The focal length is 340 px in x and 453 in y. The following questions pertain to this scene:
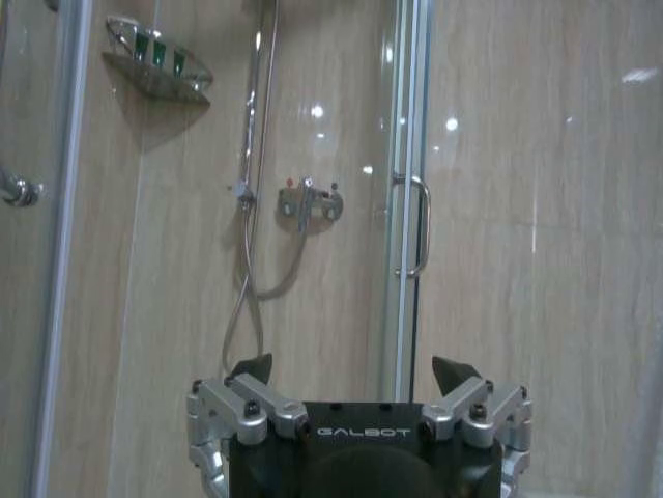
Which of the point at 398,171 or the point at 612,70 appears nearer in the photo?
the point at 398,171

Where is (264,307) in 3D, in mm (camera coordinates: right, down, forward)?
(-227, 138, 1056)

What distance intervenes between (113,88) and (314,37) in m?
0.618

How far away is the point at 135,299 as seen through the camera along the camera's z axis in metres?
1.054

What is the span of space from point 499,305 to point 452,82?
22.36 inches

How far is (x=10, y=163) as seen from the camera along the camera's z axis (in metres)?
0.685

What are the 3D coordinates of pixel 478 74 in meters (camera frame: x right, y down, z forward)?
(0.470, -0.435, 1.122)

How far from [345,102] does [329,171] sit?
0.185 meters

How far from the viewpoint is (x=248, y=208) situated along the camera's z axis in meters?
1.063

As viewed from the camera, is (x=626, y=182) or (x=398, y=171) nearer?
(x=398, y=171)

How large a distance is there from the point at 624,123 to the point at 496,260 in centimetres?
55.4

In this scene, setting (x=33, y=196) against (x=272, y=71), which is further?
(x=272, y=71)

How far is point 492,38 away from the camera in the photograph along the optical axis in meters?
1.130

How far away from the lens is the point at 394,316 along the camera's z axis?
661mm

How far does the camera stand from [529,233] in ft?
3.566

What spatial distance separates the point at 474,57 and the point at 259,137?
74.3cm

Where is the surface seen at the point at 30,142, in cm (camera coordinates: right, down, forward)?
(-66.2, -17.0, 72.5)

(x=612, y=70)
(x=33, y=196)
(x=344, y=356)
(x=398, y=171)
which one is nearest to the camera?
(x=33, y=196)

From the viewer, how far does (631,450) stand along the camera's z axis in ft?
3.375

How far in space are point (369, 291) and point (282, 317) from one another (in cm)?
28.1

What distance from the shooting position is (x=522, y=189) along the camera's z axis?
109.7 centimetres

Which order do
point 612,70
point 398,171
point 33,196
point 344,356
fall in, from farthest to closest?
point 612,70 > point 344,356 > point 398,171 > point 33,196

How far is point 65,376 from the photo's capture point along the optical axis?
83.5cm
